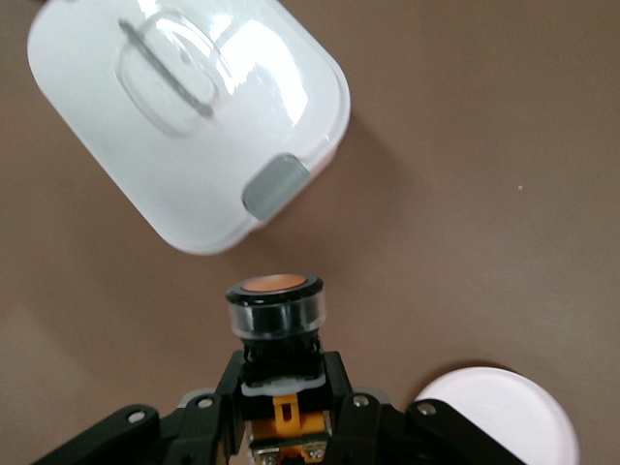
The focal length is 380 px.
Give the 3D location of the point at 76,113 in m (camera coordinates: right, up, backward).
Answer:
(-0.248, 0.126, -0.390)

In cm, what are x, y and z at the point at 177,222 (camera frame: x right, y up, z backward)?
(-13.2, 1.1, -36.7)

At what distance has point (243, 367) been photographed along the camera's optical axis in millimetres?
129

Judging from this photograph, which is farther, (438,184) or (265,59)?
(438,184)

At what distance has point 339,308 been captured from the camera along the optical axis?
0.488 metres

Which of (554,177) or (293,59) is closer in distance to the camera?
(293,59)

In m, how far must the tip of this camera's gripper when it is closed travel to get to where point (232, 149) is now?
0.245

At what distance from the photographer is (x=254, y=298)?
12.5cm

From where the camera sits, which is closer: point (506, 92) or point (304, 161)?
point (304, 161)

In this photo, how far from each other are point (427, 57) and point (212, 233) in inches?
13.70

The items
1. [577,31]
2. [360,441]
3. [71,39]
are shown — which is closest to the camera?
[360,441]

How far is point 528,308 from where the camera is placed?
446 millimetres

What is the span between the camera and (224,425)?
0.114 m

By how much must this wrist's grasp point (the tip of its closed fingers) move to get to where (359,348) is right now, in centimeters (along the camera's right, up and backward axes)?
(7.2, -8.7, -31.8)

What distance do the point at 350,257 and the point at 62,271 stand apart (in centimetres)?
43.5

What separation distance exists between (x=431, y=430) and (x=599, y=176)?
46.7 centimetres

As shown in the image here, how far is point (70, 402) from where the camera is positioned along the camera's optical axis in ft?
1.836

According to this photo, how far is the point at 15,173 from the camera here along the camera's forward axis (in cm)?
57.8

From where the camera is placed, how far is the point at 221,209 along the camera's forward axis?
14.03 inches

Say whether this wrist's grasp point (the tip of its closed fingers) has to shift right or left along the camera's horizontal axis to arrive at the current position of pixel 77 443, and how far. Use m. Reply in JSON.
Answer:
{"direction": "left", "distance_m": 0.051}

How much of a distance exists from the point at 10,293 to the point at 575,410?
2.629 feet

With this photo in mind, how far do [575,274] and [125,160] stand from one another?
20.40 inches

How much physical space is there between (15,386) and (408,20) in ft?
2.568

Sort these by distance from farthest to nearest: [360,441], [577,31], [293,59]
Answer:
[577,31]
[293,59]
[360,441]

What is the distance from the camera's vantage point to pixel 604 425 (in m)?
0.429

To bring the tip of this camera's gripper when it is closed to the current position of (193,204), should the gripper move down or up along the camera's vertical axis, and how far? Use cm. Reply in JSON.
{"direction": "up", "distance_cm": 8.8}

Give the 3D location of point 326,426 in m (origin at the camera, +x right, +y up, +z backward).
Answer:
(0.005, -0.065, -0.125)
